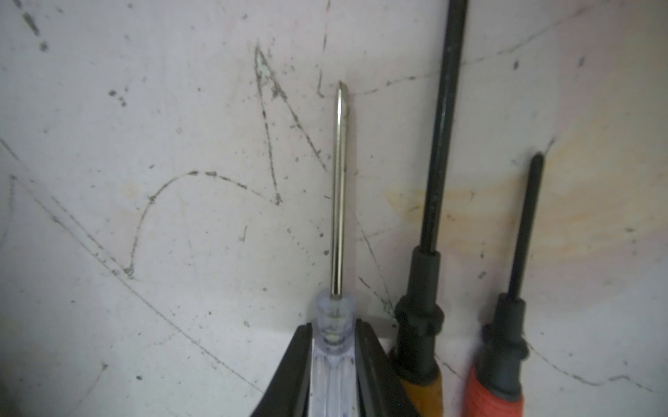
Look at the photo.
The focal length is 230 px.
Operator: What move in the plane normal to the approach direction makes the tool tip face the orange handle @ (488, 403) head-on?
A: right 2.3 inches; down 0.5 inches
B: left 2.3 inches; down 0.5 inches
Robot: A
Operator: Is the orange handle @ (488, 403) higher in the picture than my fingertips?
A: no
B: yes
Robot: A
